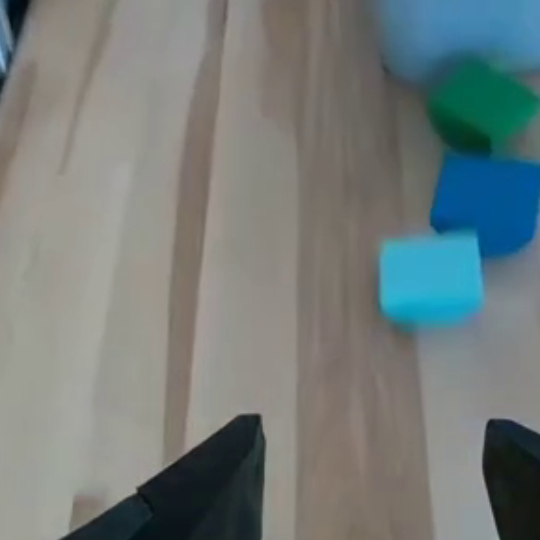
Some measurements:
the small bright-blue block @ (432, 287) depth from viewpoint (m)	0.215
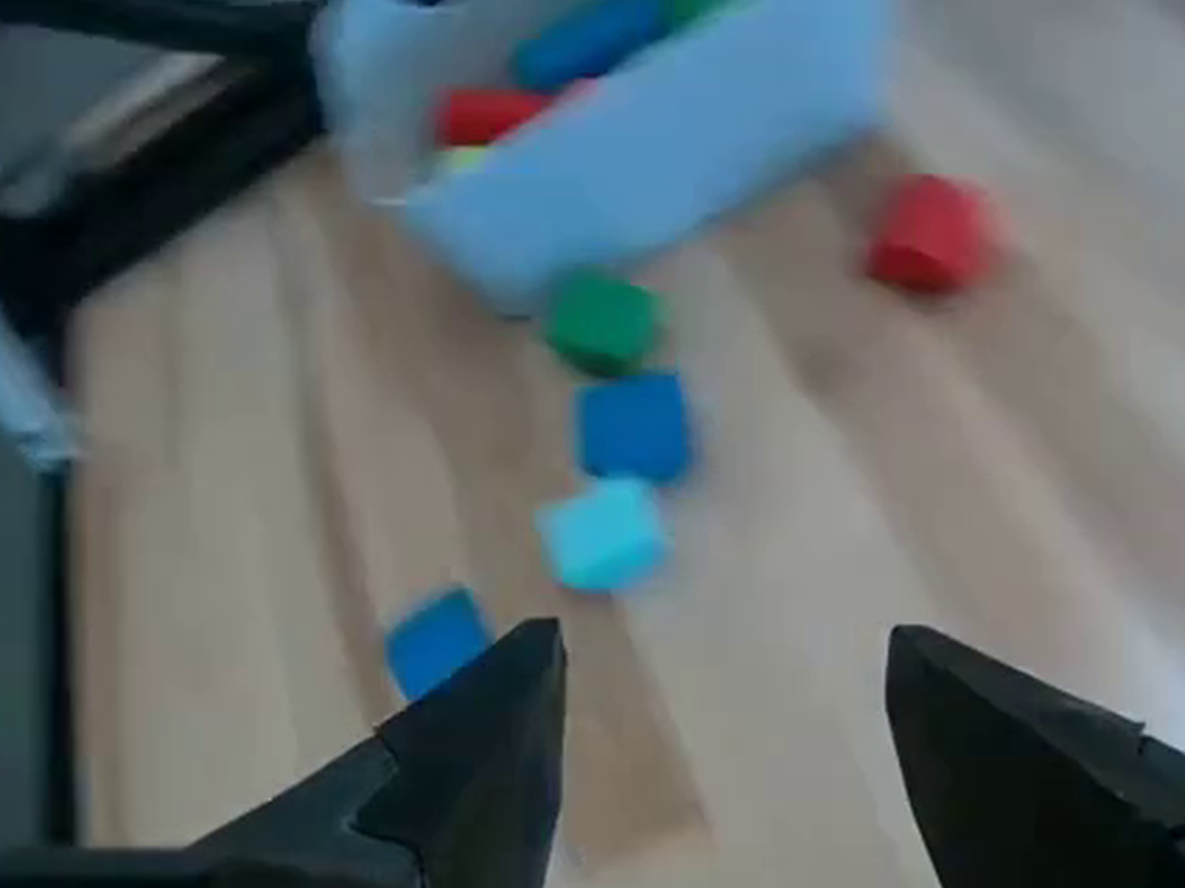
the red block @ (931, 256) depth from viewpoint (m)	0.294
